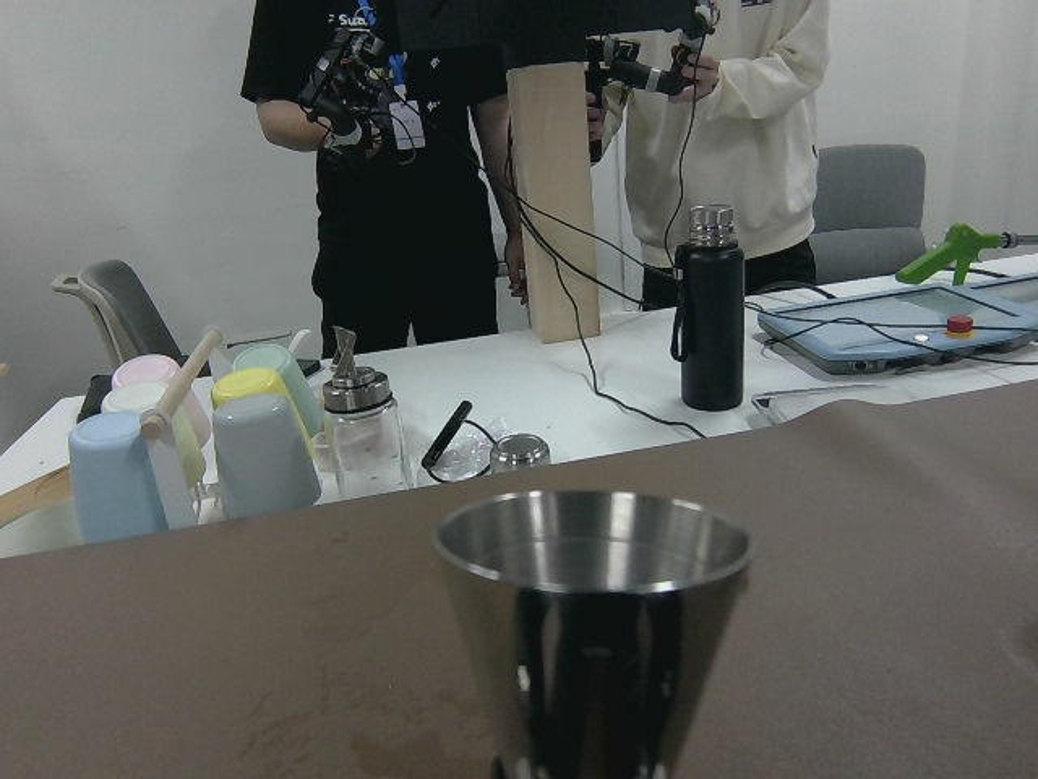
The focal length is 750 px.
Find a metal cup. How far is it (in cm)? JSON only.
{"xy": [592, 599], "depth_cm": 17.6}
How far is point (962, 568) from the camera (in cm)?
39.8
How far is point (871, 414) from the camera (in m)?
0.56
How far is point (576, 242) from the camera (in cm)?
111.3
